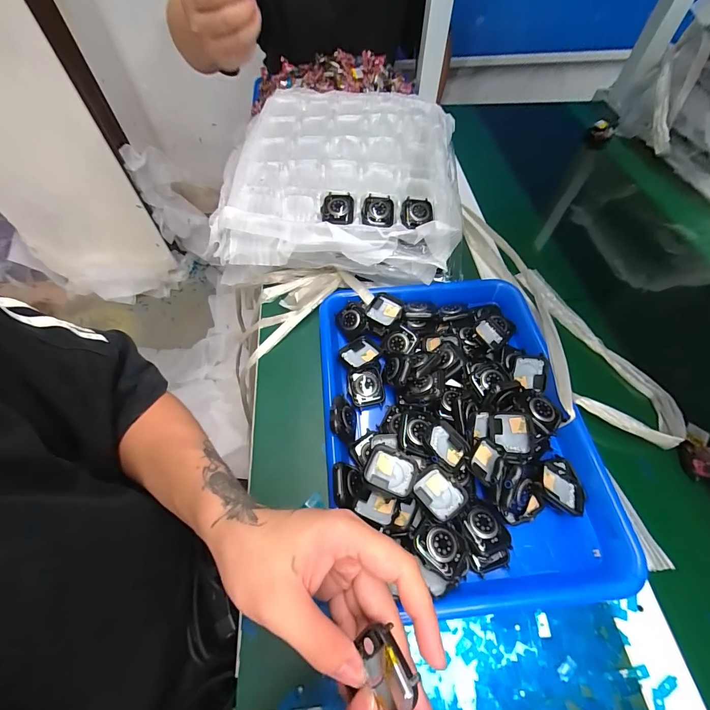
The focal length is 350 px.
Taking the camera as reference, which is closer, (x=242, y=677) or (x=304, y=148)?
(x=242, y=677)

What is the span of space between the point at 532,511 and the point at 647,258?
0.665 m

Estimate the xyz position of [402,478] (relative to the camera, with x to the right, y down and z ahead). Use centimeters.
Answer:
(4.2, 10.9, 30.5)

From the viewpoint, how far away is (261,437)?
0.464 m

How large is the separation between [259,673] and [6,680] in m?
0.159

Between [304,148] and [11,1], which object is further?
[11,1]

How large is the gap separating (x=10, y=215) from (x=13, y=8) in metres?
0.575

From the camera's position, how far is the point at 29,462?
0.711 feet

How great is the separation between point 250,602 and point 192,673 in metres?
0.236

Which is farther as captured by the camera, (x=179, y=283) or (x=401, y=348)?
(x=179, y=283)

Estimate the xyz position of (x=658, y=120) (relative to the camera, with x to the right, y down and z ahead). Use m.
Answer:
(0.496, -0.383, 0.563)

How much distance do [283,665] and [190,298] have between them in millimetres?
1382

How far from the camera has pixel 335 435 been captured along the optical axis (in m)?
0.332

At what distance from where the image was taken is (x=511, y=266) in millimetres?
473

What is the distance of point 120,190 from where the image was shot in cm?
114.9

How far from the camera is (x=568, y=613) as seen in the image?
10.94 inches

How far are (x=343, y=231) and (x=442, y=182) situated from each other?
0.148 meters

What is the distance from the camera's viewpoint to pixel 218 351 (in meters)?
1.210

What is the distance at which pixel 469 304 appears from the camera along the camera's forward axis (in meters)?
0.437

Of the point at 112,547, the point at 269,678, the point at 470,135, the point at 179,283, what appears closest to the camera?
the point at 112,547

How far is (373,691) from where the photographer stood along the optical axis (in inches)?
6.96

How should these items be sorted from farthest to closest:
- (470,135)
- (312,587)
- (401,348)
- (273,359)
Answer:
(470,135) → (273,359) → (401,348) → (312,587)

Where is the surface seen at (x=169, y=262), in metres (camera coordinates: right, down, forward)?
(-0.740, -0.367, 1.373)
